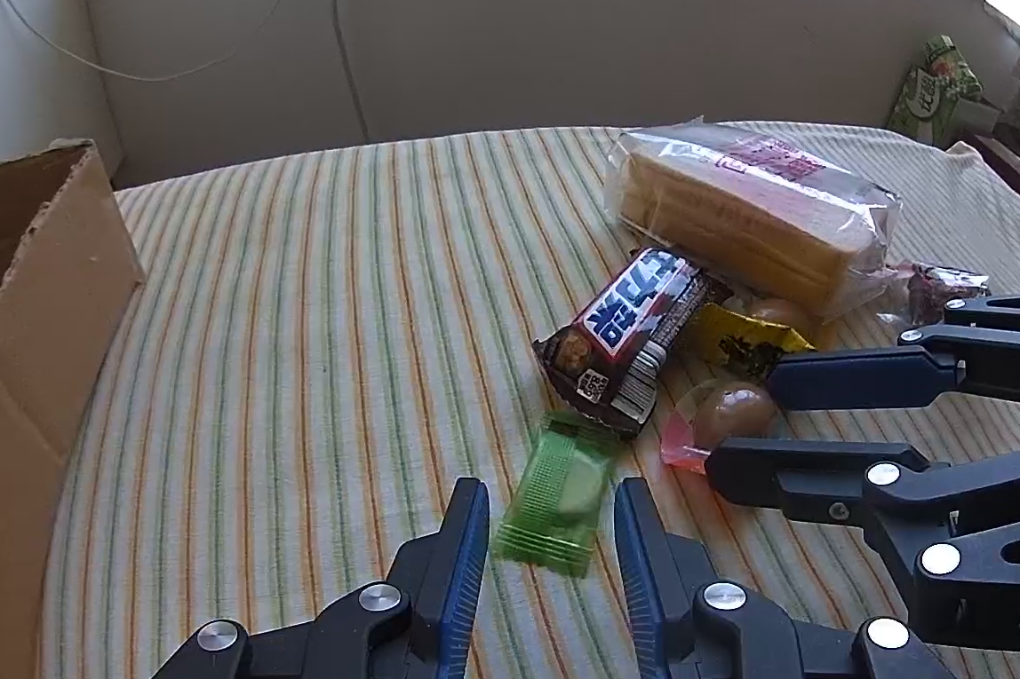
**Question:** What's the distance from my viewpoint to the green mint packet at (550, 523)?
(a) 13.6 cm
(b) 3.2 cm
(c) 6.6 cm
**Answer:** a

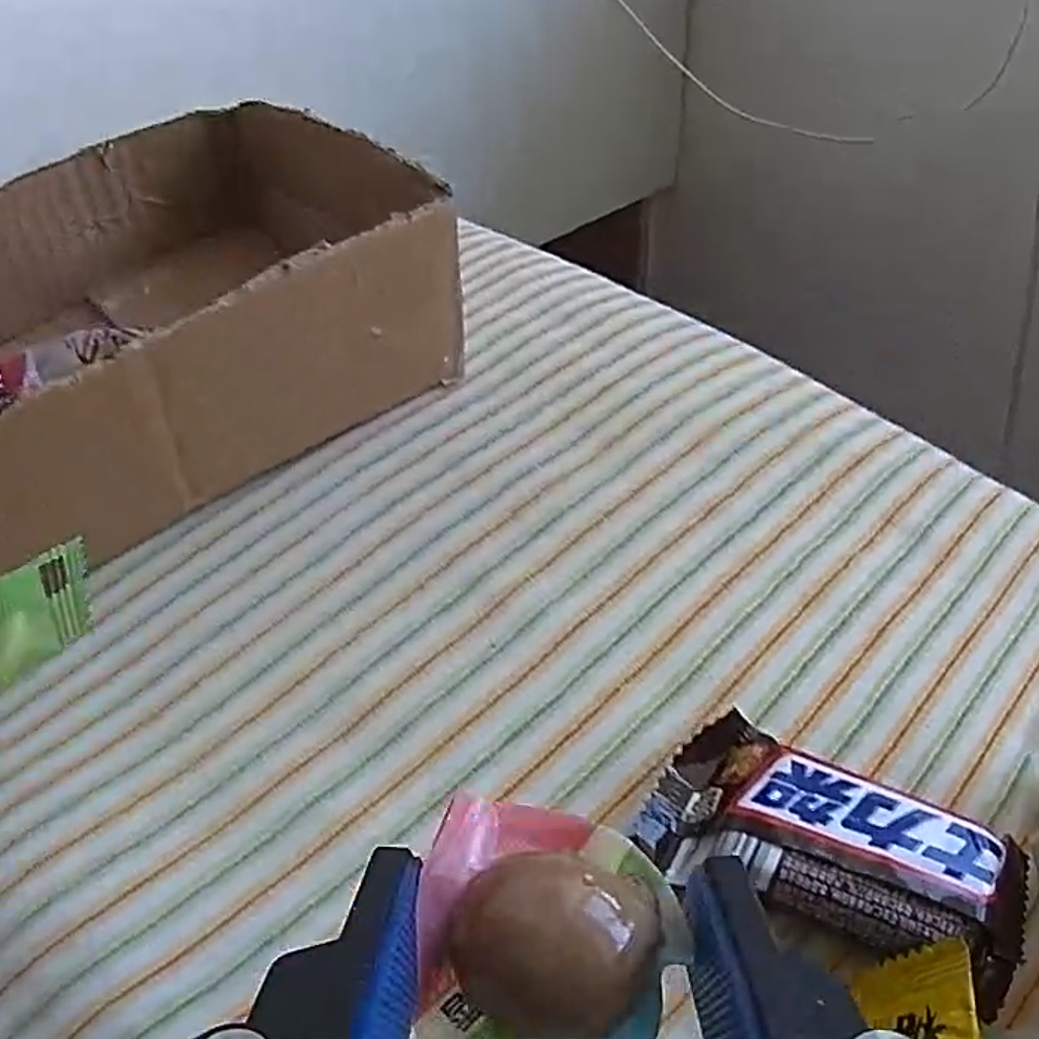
**Question:** What's the distance from my viewpoint to the brown egg?
(a) 17.3 cm
(b) 7.5 cm
(c) 11.4 cm
(d) 26.3 cm
**Answer:** c

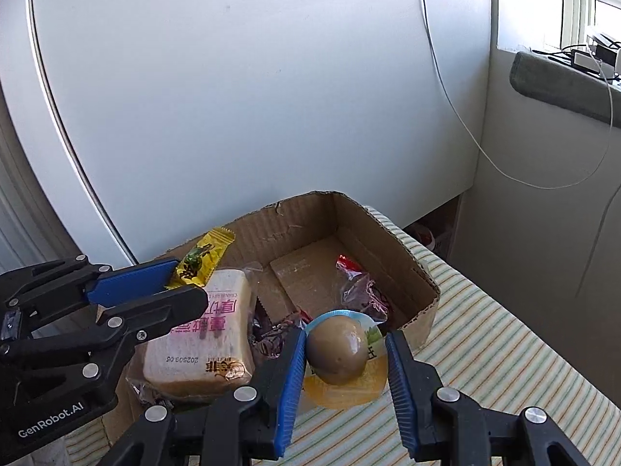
**Question:** What's the distance from my viewpoint to the yellow packet at (196, 267)?
(a) 50.9 cm
(b) 26.8 cm
(c) 14.1 cm
(d) 96.6 cm
**Answer:** c

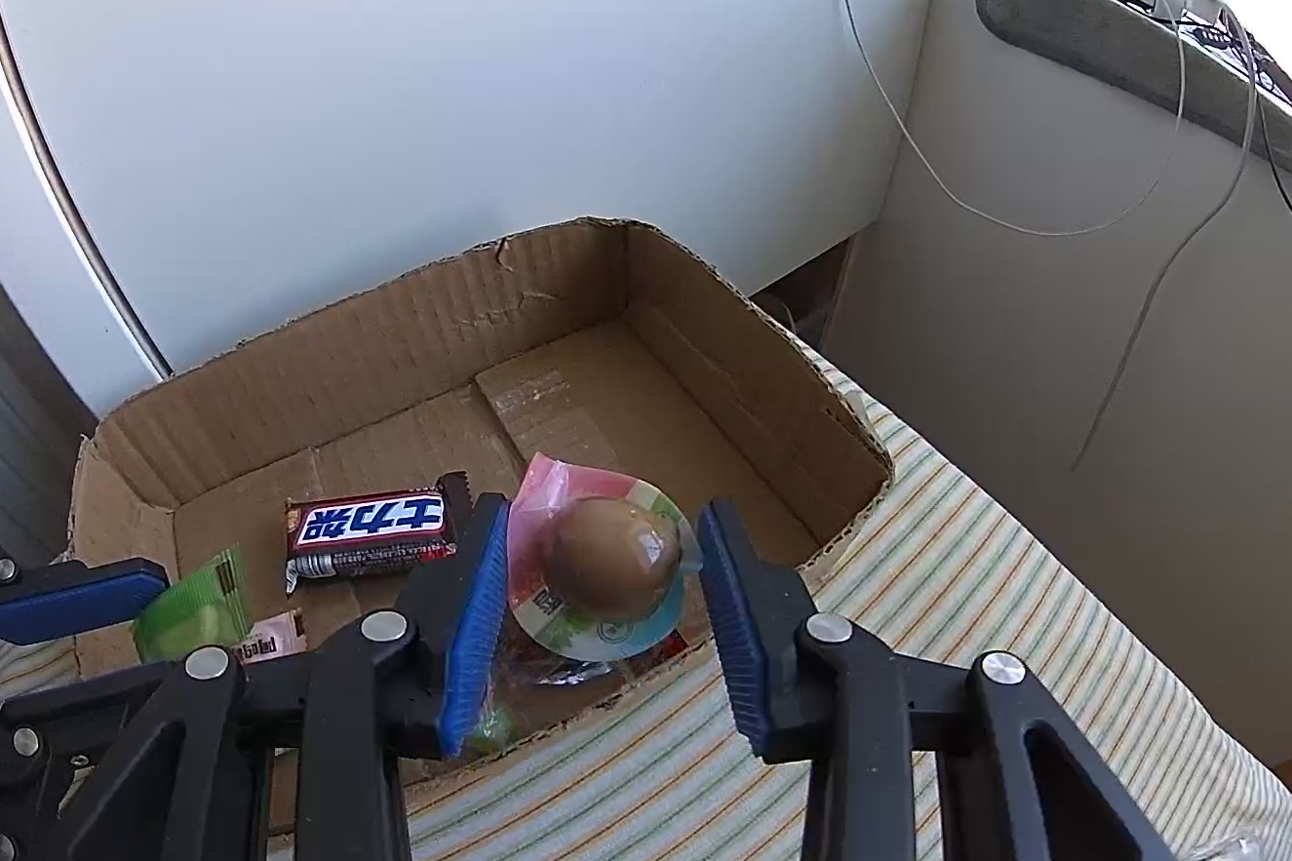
**Question:** What's the distance from my viewpoint to the box at (578, 341)?
(a) 16.4 cm
(b) 28.2 cm
(c) 5.6 cm
(d) 9.6 cm
**Answer:** b

